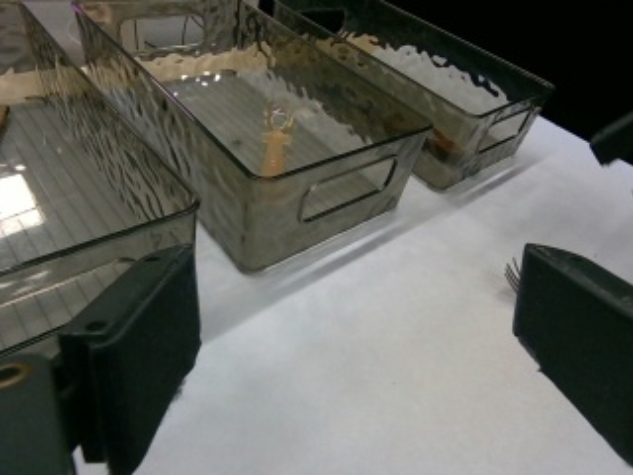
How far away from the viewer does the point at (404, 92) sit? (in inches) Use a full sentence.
In this image, the depth of the point at (404, 92) is roughly 14.2 inches.

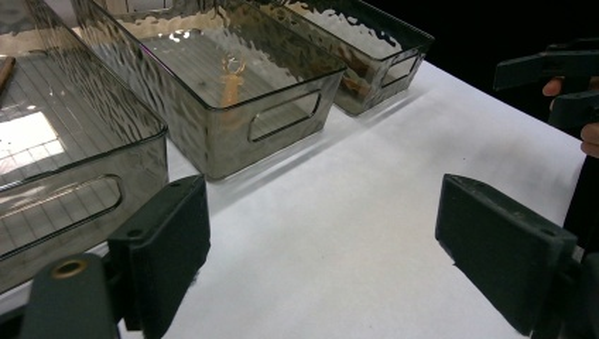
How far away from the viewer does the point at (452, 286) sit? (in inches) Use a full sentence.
In this image, the depth of the point at (452, 286) is roughly 9.4 inches.

